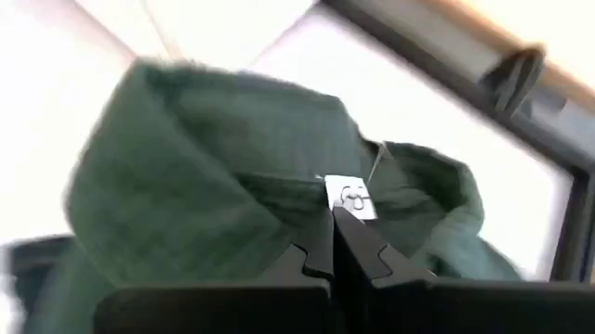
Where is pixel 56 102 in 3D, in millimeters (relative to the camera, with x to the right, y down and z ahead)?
(-179, -49, 220)

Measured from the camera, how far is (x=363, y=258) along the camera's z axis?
68 mm

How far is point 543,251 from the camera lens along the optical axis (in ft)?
0.847

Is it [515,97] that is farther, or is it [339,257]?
[515,97]

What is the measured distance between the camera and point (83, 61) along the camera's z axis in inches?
9.22

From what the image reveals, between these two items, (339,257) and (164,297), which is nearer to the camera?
(164,297)

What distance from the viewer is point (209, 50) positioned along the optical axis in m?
0.259

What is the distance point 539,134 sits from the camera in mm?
298

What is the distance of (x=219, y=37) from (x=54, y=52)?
128 millimetres

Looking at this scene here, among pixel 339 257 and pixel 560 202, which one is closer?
pixel 339 257

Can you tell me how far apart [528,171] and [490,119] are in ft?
0.201

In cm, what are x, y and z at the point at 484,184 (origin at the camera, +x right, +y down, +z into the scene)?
(16.9, 1.4, 27.0)

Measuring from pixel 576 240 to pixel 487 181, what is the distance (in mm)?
87

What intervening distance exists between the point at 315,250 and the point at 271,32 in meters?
0.259

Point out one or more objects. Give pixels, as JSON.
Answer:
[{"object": "label", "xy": [351, 197]}, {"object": "dark green collared shirt", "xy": [186, 186]}]

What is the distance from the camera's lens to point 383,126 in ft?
0.893

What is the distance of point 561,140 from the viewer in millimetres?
299

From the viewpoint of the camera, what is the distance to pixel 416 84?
0.300 meters
